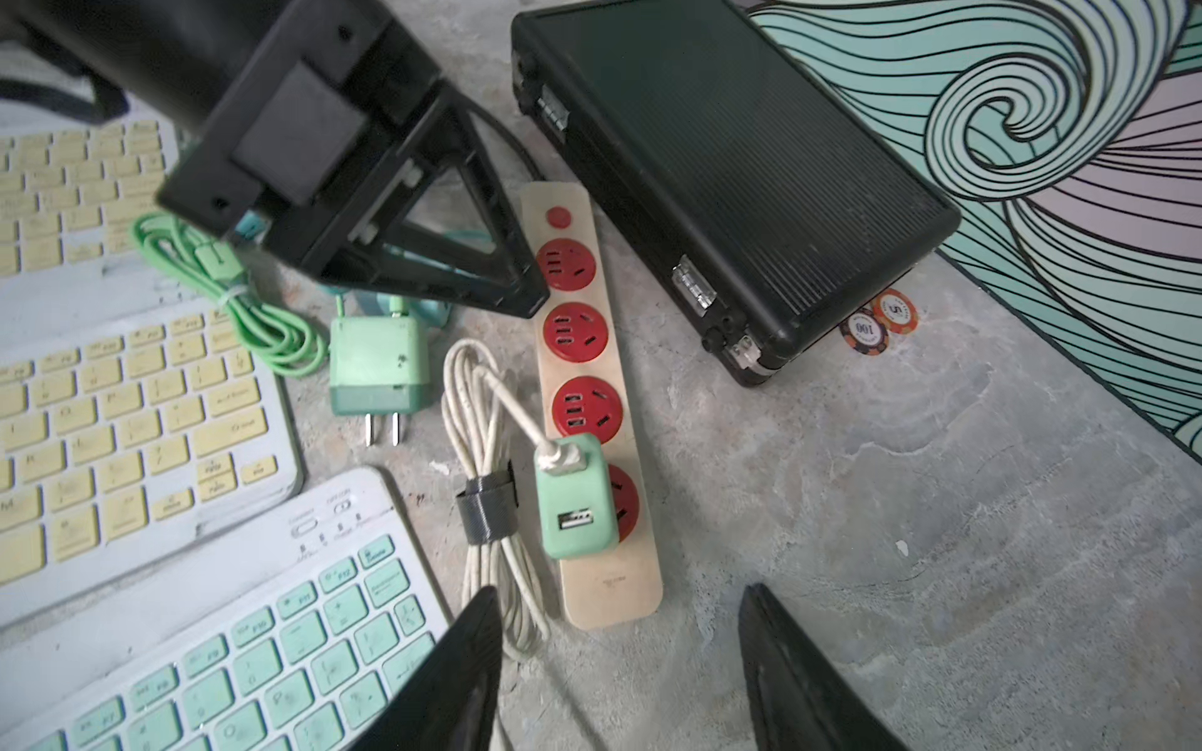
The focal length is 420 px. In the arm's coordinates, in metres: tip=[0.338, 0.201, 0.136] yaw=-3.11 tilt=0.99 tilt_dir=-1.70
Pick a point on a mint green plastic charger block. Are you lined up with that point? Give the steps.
Mint green plastic charger block: pixel (575, 500)
Where the gripper would land if it went straight down: (552, 616)
Error right in the picture ≈ -0.003 m
Error up in the picture ≈ 0.034 m
Picture right, in the arm's axes = (cos(yaw), sin(yaw)) = (cos(-3.11), sin(-3.11)) = (-1.000, -0.032)
Picture up, in the arm's axes = (-sin(yaw), cos(yaw)) = (0.032, -1.000)
Move = error right × picture right + error up × picture up = -0.003 × (-1.000, -0.032) + 0.034 × (0.032, -1.000) = (0.004, -0.034) m
New position = tip + move = (0.338, 0.201) + (0.004, -0.034) = (0.342, 0.167) m
Length of the move = √(0.004² + (-0.034)²) = 0.034 m
Lined up (within 0.02 m)? 0.034 ≥ 0.02, so no
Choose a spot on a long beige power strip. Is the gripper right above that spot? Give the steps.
Long beige power strip: pixel (611, 585)
Where the gripper would land if it went straight down: (552, 616)
Error right in the picture ≈ 0.022 m
Error up in the picture ≈ 0.011 m
Picture right, in the arm's axes = (cos(yaw), sin(yaw)) = (cos(-3.11), sin(-3.11)) = (-1.000, -0.032)
Picture up, in the arm's axes = (-sin(yaw), cos(yaw)) = (0.032, -1.000)
Move = error right × picture right + error up × picture up = 0.022 × (-1.000, -0.032) + 0.011 × (0.032, -1.000) = (-0.022, -0.012) m
New position = tip + move = (0.338, 0.201) + (-0.022, -0.012) = (0.316, 0.189) m
Length of the move = √((-0.022)² + (-0.012)²) = 0.025 m
Lined up (within 0.02 m)? 0.025 ≥ 0.02, so no
